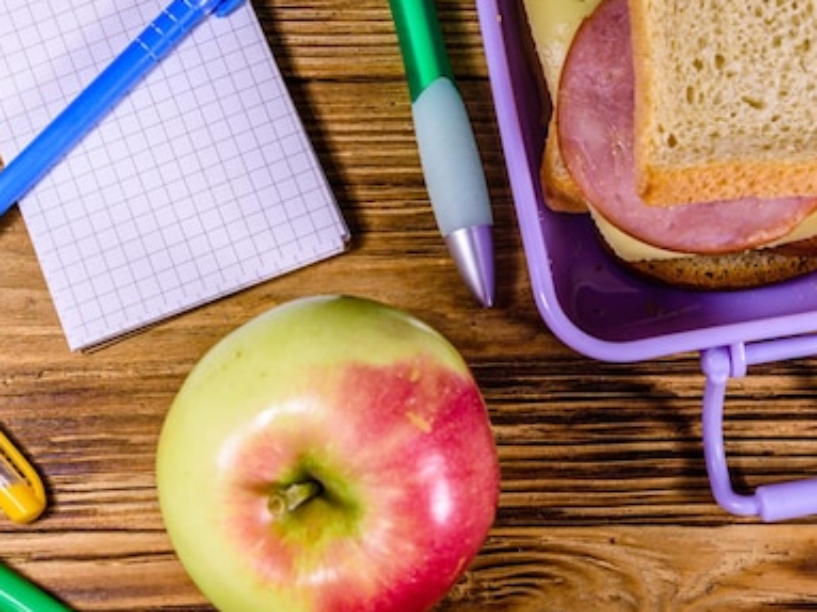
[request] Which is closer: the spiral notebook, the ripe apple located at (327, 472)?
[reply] the ripe apple
